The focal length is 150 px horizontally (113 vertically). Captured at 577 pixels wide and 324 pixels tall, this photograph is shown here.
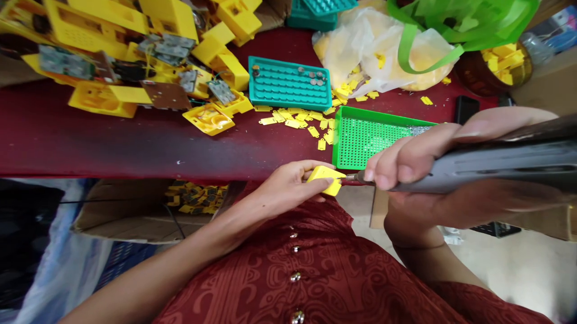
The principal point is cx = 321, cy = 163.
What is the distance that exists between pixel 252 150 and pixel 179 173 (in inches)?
4.28

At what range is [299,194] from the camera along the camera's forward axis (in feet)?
0.48

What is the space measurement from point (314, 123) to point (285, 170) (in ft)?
0.50

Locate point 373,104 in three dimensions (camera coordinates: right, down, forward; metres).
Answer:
(0.114, -0.171, 0.318)

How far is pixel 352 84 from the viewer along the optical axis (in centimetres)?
29.9

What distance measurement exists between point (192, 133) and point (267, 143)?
10.8 cm

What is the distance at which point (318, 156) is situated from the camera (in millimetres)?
267

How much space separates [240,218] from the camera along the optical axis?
138 millimetres

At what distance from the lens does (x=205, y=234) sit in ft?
0.45

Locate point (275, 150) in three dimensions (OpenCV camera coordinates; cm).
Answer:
(-8.0, -2.8, 24.9)

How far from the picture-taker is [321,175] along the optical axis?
192mm

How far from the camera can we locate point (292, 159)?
254 millimetres

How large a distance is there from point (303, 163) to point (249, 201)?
83 mm

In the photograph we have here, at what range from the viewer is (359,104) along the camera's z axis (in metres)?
0.31

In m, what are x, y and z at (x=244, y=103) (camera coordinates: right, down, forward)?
(-0.114, -0.118, 0.214)

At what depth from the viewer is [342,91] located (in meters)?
0.28

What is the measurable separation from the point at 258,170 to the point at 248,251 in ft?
0.46
